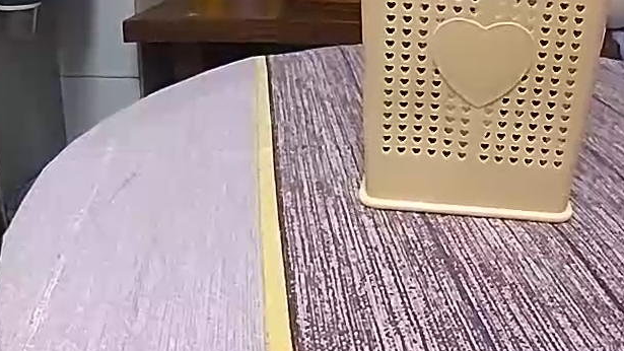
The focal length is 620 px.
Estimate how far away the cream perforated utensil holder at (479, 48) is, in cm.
35.2
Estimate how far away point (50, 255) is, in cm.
31.4
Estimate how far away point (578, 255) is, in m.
0.34
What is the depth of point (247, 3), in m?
1.05
